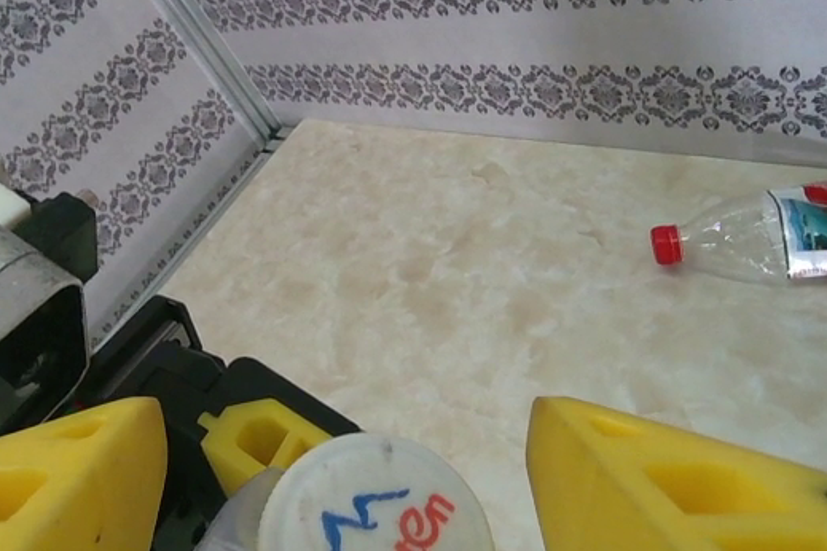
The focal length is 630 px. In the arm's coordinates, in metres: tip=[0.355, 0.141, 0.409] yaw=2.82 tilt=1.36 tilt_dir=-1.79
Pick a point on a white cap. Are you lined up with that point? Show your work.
White cap: at (375, 510)
Where the gripper would land if lowered vertically: (347, 428)
Gap right in the image ≈ 0.003 m
Gap up in the image ≈ -0.012 m
Image right, in the arm's axes = (cos(yaw), sin(yaw)) = (cos(2.82), sin(2.82)) = (-0.949, 0.316)
Image up, in the arm's axes = (-sin(yaw), cos(yaw)) = (-0.316, -0.949)
Move = gap right × image right + gap up × image up = 0.003 × (-0.949, 0.316) + (-0.012) × (-0.316, -0.949) = (0.001, 0.012) m
New position = tip + move = (0.355, 0.141) + (0.001, 0.012) = (0.356, 0.153) m
Distance to move = √(0.001² + 0.012²) = 0.012 m
Lined up (within 0.02 m)? 0.012 < 0.02, so yes
